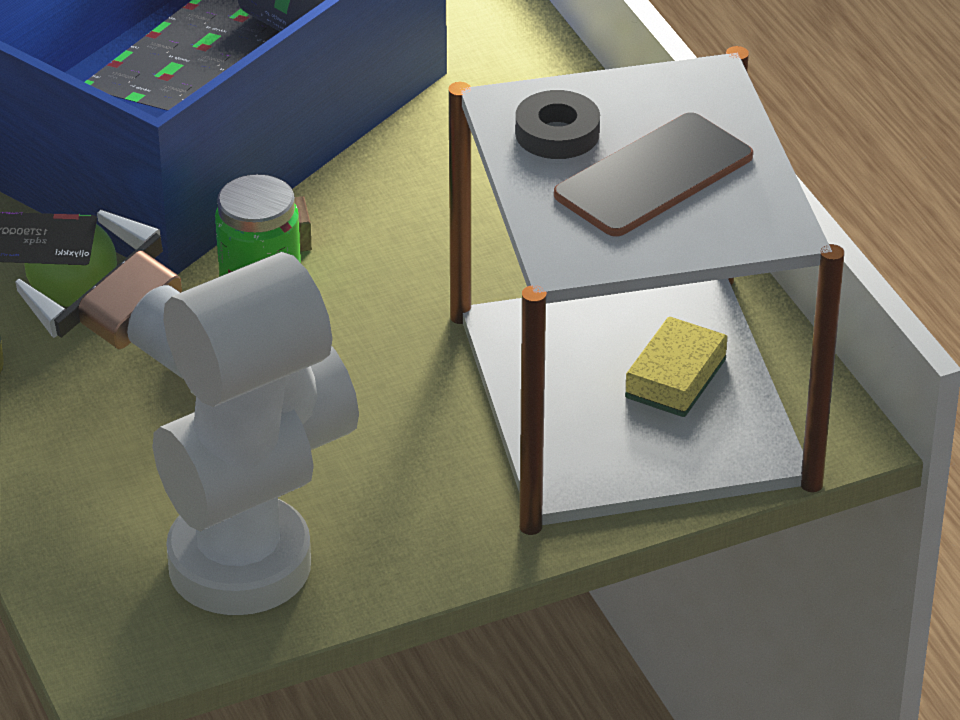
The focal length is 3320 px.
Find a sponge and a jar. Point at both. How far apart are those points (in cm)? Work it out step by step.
Sponge: pixel (676, 366), depth ≈ 281.5 cm
Jar: pixel (255, 222), depth ≈ 287.2 cm
Gap in the image plane ≈ 38.2 cm
Depth gap = 287.2 - 281.5 = 5.7 cm
Total distance = sqrt(gap in the image plane^2 + depth gap^2) = sqrt(38.2^2 + 5.7^2) = 38.6 cm
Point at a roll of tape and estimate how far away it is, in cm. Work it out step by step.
Location: (557, 111)
Edge pixels: (515, 124), (599, 124)
Apparent span = 599 - 515 = 84 px
Real span ≈ 6.8 cm
Distance = focal length * real span / apparent span = 3320 * 6.8 / 84 = 268.8 cm
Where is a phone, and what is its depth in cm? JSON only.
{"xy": [653, 174], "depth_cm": 266.3}
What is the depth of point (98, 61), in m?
3.217
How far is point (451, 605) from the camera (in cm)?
265.5
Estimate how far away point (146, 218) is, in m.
2.940
